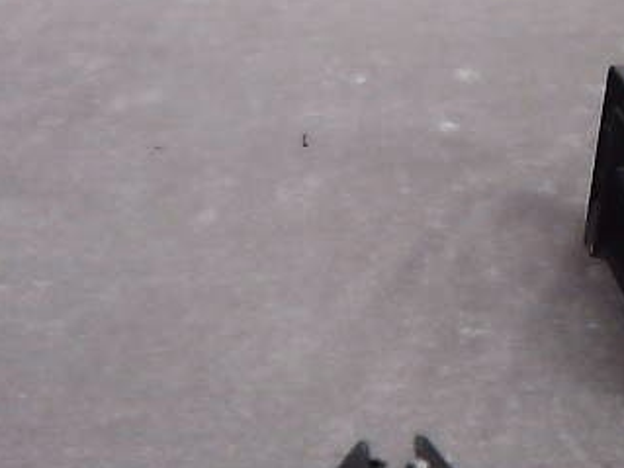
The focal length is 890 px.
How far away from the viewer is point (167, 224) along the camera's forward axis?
0.402 m

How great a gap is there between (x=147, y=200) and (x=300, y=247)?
85 mm

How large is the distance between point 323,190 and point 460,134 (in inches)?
3.64

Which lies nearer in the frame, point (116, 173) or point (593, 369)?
point (593, 369)

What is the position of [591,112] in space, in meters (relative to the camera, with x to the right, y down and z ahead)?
(0.154, -0.067, 0.481)

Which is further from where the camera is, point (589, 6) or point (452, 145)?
point (589, 6)

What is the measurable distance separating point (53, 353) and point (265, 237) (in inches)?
4.02

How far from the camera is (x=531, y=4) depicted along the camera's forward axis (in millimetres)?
642

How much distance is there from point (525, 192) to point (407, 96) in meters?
0.127

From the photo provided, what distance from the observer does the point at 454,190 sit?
414 millimetres

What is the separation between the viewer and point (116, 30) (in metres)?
0.636

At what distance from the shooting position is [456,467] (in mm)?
267

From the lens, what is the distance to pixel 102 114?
0.509 metres

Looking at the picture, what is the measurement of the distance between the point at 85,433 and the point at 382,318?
11.2 centimetres

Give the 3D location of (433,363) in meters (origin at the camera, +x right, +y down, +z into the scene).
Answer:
(0.043, 0.046, 0.310)

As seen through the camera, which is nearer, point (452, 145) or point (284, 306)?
point (284, 306)

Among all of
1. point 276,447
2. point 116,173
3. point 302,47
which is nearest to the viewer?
point 276,447

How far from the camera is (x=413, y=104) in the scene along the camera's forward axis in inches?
19.80

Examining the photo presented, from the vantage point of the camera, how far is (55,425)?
29.5cm

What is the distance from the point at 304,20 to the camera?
639 mm

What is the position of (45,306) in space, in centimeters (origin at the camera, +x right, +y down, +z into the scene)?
(-10.2, 2.8, 35.3)

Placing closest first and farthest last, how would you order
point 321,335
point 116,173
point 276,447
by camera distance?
1. point 276,447
2. point 321,335
3. point 116,173

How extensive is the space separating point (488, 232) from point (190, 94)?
0.223 meters
